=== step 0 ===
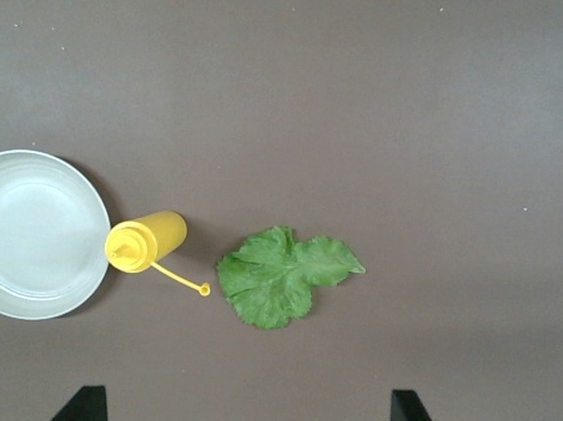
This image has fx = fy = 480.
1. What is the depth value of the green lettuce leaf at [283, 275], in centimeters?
56.1 cm
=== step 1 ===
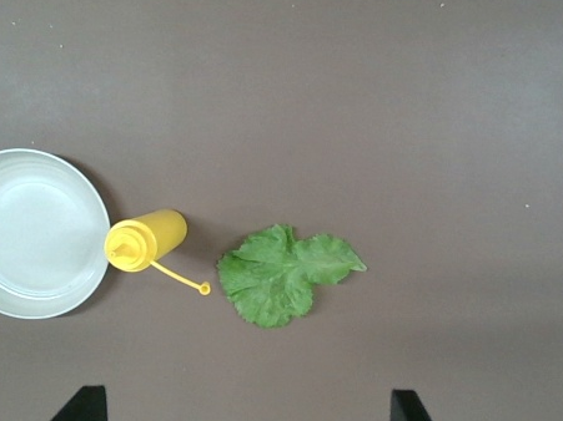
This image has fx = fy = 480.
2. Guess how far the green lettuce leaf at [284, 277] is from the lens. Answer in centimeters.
55.9 cm
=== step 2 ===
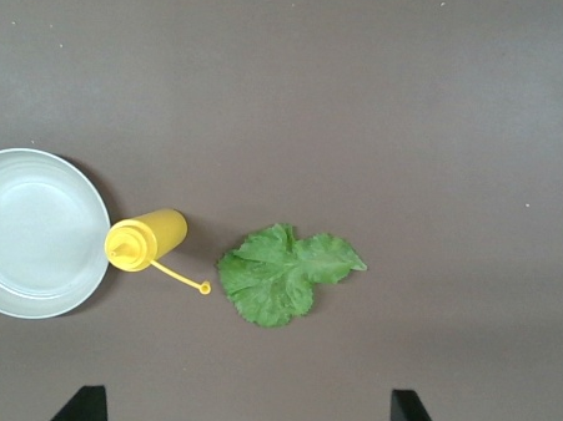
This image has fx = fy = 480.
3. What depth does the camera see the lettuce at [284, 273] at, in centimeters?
55.8 cm
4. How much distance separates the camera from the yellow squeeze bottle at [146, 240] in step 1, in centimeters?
42.6 cm
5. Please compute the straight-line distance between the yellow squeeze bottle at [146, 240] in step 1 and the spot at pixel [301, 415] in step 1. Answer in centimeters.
31.6 cm
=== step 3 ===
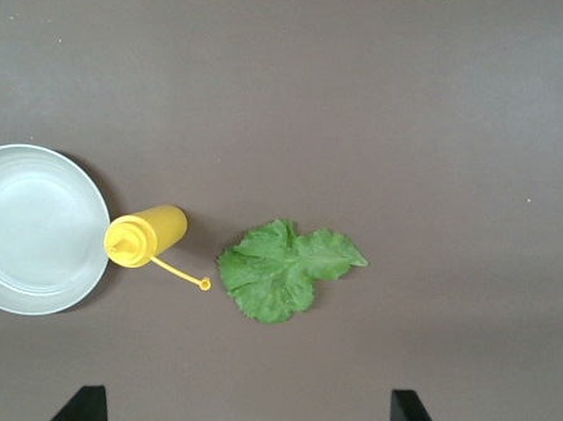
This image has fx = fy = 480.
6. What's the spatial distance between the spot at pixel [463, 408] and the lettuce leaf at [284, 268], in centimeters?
28.4 cm
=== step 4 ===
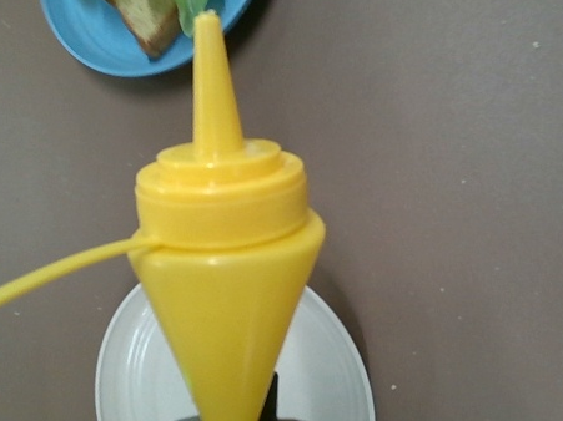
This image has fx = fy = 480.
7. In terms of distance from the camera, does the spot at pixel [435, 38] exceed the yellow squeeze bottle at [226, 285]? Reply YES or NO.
YES
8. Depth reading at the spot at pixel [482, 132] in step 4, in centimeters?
28.6 cm
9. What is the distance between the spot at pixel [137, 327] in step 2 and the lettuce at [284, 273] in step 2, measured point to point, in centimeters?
19.5 cm
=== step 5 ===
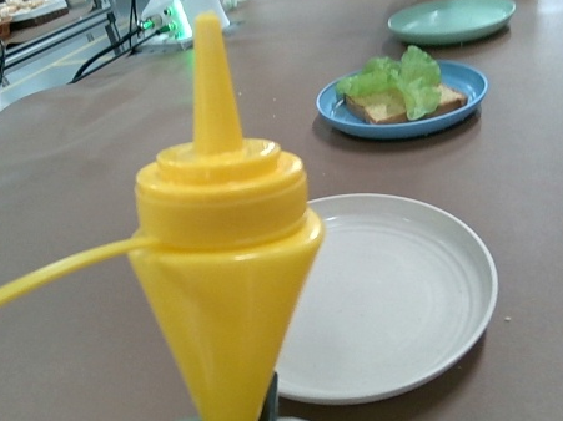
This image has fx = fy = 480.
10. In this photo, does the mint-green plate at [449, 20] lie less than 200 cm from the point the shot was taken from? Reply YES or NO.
YES
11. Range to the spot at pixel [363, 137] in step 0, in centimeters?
55.7 cm
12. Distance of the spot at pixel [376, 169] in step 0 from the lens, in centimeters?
56.0 cm
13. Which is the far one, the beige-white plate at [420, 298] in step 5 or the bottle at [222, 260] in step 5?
the beige-white plate
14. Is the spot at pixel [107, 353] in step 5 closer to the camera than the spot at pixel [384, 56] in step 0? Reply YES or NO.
YES
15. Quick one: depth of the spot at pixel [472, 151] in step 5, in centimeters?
48.3 cm
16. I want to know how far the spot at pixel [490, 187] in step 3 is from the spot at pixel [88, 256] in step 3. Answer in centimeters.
47.5 cm
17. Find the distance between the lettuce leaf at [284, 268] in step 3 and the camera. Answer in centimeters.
55.8 cm
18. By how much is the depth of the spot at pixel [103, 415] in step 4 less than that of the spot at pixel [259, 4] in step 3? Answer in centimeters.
19.9 cm
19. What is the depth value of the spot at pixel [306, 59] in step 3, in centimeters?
54.4 cm
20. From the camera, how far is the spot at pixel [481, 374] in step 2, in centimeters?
57.7 cm
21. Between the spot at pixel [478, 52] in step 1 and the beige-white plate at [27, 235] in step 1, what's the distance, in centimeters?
56.3 cm
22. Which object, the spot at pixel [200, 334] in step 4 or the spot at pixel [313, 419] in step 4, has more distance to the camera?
the spot at pixel [313, 419] in step 4
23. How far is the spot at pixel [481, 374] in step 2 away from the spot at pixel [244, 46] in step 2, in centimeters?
47.9 cm
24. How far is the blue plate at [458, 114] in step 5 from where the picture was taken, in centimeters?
50.4 cm
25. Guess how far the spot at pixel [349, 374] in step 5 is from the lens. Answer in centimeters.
28.5 cm
